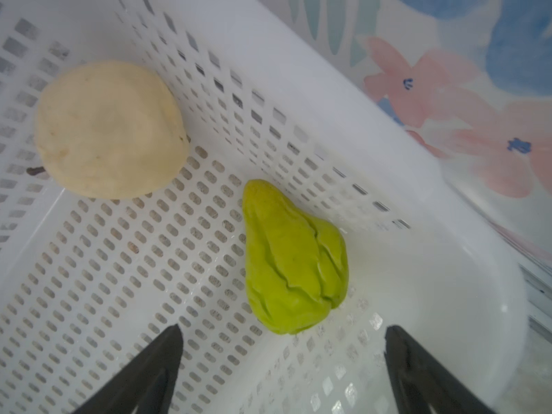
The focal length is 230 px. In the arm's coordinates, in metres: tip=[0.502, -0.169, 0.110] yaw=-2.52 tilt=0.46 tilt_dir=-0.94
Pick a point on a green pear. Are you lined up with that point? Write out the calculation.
Green pear: at (293, 258)
Spot straight below the gripper: (288, 311)
Error right in the image ≈ 0.002 m
Error up in the image ≈ 0.024 m
Image right, in the arm's axes = (cos(yaw), sin(yaw)) = (cos(-2.52), sin(-2.52)) = (-0.813, -0.582)
Image up, in the arm's axes = (-sin(yaw), cos(yaw)) = (0.582, -0.813)
Move = error right * image right + error up * image up = 0.002 * (-0.813, -0.582) + 0.024 * (0.582, -0.813) = (0.012, -0.021) m
Target = tip + move = (0.502, -0.169) + (0.012, -0.021) = (0.514, -0.190) m
Length of the move = sqrt(0.012^2 + (-0.021)^2) = 0.024 m
Lined up (within 0.02 m)? 0.024 >= 0.02, so no
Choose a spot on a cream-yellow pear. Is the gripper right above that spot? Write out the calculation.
Cream-yellow pear: at (110, 128)
Spot straight below the gripper: (288, 311)
Error right in the image ≈ -0.091 m
Error up in the image ≈ 0.087 m
Image right, in the arm's axes = (cos(yaw), sin(yaw)) = (cos(-2.52), sin(-2.52)) = (-0.813, -0.582)
Image up, in the arm's axes = (-sin(yaw), cos(yaw)) = (0.582, -0.813)
Move = error right * image right + error up * image up = -0.091 * (-0.813, -0.582) + 0.087 * (0.582, -0.813) = (0.125, -0.018) m
Target = tip + move = (0.502, -0.169) + (0.125, -0.018) = (0.627, -0.187) m
Length of the move = sqrt(0.125^2 + (-0.018)^2) = 0.126 m
Lined up (within 0.02 m)? 0.126 >= 0.02, so no
